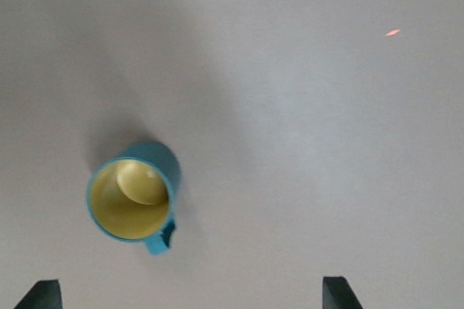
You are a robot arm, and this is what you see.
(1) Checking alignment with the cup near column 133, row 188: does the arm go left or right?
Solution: Left
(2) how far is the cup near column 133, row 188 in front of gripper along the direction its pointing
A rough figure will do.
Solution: 32 cm
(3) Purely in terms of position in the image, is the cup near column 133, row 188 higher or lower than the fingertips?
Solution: Higher
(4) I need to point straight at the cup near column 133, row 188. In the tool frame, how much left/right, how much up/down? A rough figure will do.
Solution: 8 cm to the left; 5 cm down
